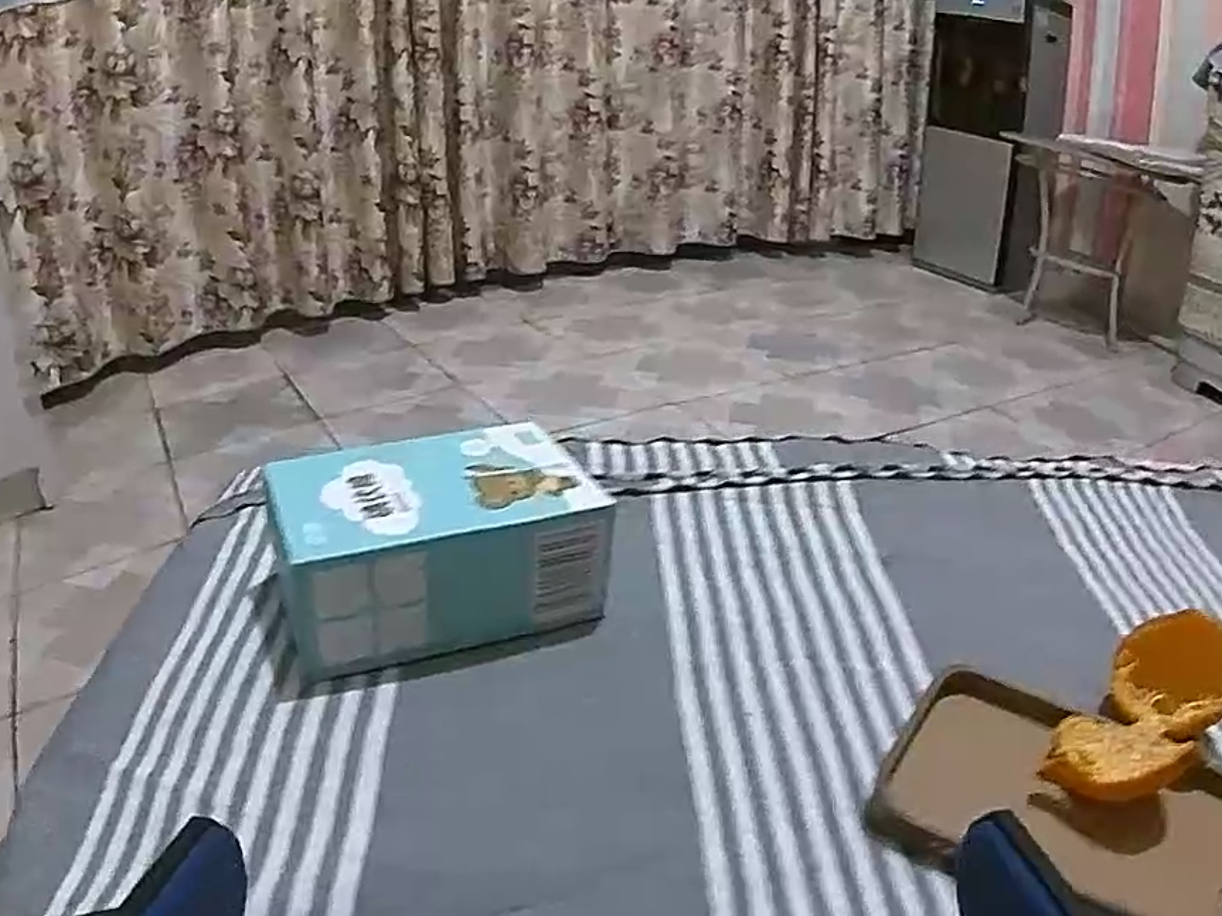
**Question:** Sweeping sideways from the photo's centre, which direction gets you to the edge without ever passing the peel, right or left?
[A] left [B] right
**Answer:** A

**Question:** If the frame stays fixed, which way must the picture move to put the peel in the centre, left or right?
[A] left [B] right
**Answer:** A

